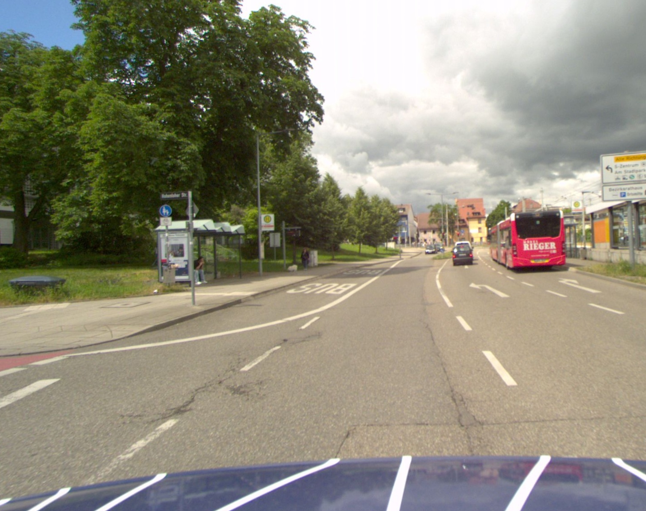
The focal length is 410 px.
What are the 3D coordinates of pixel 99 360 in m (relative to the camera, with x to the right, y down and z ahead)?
(-3.63, 1.77, 7.92)

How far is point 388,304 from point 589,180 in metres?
10.1

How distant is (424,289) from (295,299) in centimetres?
544

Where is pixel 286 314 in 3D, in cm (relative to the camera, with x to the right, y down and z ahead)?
(-89, 166, 1211)

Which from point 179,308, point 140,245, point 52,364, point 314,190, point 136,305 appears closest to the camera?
point 52,364

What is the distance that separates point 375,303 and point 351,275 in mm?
12911

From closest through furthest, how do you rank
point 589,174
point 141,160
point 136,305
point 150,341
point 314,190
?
point 150,341
point 136,305
point 589,174
point 141,160
point 314,190

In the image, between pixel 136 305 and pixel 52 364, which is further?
pixel 136 305

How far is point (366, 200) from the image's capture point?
52.0 meters

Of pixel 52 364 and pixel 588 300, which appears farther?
pixel 588 300

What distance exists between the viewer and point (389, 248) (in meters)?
68.3

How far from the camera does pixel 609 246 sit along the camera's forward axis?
2080 centimetres

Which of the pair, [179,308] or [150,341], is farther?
[179,308]

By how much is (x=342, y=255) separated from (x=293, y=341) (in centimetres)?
4144

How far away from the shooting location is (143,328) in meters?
9.97

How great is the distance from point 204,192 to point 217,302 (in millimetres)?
15201

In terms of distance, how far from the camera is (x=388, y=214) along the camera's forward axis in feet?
198

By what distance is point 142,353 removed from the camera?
8276 millimetres

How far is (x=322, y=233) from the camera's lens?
3417 centimetres

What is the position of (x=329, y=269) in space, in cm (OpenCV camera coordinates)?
(78, 100, 3072)

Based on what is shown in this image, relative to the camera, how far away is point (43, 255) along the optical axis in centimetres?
3587

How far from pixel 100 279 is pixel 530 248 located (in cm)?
1939

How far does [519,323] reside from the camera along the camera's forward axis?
8.24 metres
